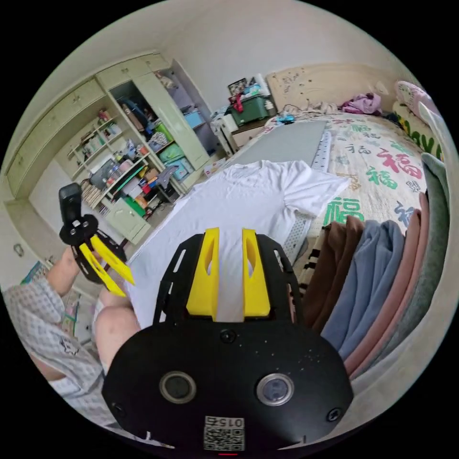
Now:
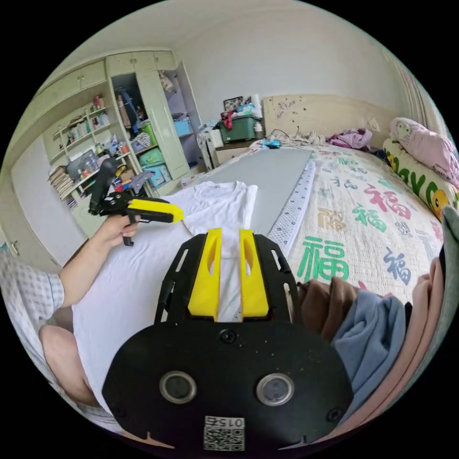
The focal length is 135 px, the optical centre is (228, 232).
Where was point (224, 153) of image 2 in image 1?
[241, 136]
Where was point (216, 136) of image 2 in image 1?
[229, 120]
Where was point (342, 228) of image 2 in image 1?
[357, 188]
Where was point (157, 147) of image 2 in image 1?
[174, 142]
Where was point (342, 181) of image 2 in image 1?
[356, 147]
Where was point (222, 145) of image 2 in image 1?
[237, 128]
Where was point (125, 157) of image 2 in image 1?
[146, 158]
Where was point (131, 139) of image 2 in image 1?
[147, 140]
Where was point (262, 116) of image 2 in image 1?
[270, 93]
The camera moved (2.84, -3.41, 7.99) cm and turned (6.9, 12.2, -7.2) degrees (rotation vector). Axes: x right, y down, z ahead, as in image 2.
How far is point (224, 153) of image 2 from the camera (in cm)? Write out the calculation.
Same point in image 1: (241, 136)
Lens distortion: too large to triangulate
Depth: about 161.5 cm
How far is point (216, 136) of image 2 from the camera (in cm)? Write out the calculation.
Same point in image 1: (229, 120)
Lens distortion: too large to triangulate
Depth: about 165.2 cm
